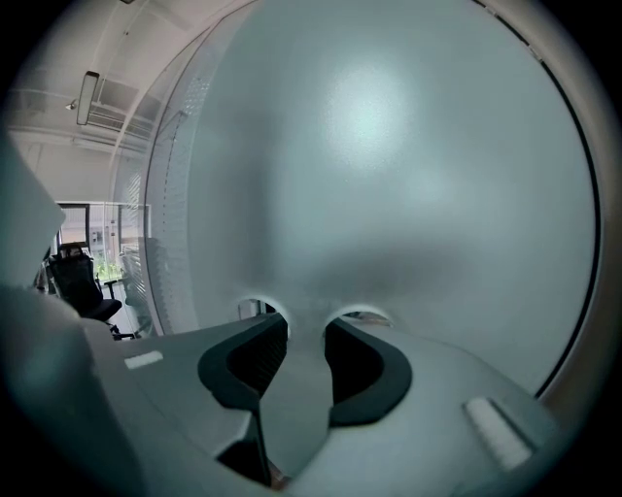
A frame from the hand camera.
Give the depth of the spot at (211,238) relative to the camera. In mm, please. 183 mm.
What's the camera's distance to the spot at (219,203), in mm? 178 mm.
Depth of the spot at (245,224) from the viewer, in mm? 170 mm.
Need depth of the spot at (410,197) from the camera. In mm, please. 134 mm.
